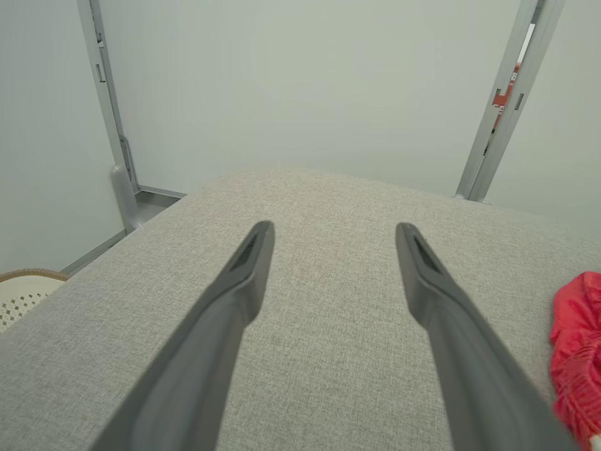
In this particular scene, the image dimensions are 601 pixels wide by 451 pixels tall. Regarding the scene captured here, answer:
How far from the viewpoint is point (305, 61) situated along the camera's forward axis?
2.289ft

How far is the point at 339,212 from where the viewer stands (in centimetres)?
38.2

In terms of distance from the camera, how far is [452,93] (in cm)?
64.4

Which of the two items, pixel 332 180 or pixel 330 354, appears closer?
pixel 330 354

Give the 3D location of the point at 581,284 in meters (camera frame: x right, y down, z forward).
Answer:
(0.260, 0.056, 0.259)

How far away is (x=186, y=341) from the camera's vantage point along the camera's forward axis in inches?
2.67

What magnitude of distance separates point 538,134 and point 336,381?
2.393ft

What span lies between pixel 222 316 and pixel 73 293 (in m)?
0.28

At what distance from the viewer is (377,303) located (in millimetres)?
260

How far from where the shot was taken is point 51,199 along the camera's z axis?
0.61 meters

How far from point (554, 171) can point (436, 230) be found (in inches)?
21.41

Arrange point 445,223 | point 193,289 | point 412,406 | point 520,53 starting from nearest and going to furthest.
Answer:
point 412,406, point 193,289, point 445,223, point 520,53

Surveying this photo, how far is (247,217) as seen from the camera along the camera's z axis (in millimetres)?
373

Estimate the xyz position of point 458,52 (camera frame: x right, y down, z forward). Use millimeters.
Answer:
(333, -365, 603)

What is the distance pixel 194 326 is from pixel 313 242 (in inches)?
10.24

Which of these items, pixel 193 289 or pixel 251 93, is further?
pixel 251 93

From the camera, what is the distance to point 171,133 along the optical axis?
0.89m

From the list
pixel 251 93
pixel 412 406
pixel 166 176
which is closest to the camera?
pixel 412 406

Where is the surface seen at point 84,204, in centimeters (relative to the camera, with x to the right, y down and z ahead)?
(-46.3, -4.5, 68.3)

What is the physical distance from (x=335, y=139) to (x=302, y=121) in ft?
0.31

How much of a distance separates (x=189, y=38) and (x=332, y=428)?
0.85 metres

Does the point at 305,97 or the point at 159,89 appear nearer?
the point at 305,97

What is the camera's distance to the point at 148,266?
302mm
